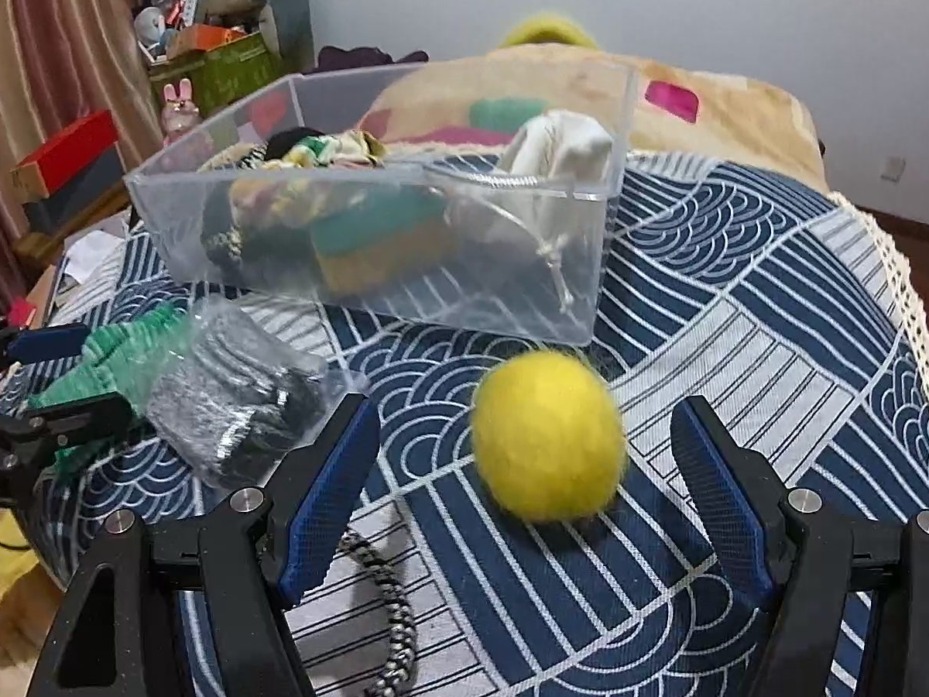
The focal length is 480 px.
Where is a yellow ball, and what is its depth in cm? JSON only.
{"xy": [546, 422], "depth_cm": 11.4}
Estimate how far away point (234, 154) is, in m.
0.27
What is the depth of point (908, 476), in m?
0.12
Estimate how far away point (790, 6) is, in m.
1.10
